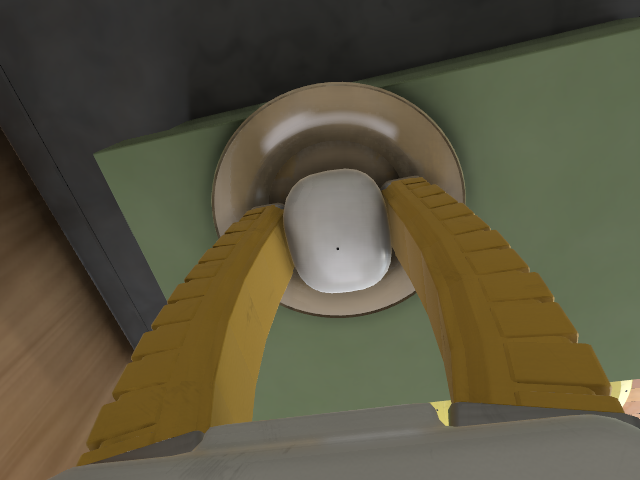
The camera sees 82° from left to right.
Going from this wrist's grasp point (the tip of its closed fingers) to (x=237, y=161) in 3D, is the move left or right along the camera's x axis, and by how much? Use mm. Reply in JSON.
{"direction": "left", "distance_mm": 45}

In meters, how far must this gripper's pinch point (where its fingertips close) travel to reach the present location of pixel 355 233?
0.023

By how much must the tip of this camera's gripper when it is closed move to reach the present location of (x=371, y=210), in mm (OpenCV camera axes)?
(12, -4, -25)

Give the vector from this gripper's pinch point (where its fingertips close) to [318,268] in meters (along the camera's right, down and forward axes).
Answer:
(-0.009, 0.020, -0.013)

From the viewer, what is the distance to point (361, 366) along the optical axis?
9.48 inches

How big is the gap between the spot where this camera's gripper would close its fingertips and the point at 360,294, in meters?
0.048

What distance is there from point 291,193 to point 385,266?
0.050m

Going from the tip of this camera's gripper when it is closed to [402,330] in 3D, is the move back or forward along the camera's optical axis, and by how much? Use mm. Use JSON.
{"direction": "forward", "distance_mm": 57}

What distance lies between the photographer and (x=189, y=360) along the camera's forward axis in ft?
0.276

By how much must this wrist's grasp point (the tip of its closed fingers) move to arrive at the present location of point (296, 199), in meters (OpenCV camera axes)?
(-0.018, -0.009, -0.023)

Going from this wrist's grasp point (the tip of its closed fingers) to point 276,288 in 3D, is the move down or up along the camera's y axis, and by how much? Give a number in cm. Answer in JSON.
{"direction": "down", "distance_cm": 2.6}

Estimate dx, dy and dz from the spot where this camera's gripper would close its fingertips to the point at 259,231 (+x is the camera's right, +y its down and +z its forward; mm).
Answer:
(-32, 4, -25)

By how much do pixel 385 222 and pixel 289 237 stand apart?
0.131 feet

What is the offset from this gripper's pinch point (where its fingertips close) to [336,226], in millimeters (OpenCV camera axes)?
(-2, 2, -23)

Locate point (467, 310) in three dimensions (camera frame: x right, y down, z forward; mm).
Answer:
(32, 15, 79)

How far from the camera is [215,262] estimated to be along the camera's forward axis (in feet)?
0.409

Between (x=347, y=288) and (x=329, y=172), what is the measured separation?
51 millimetres

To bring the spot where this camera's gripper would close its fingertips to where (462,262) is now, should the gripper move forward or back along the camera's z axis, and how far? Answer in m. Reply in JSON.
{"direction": "back", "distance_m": 0.074}

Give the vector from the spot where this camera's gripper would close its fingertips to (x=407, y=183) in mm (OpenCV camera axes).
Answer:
(28, -16, -17)

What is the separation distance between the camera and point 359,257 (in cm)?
15.1
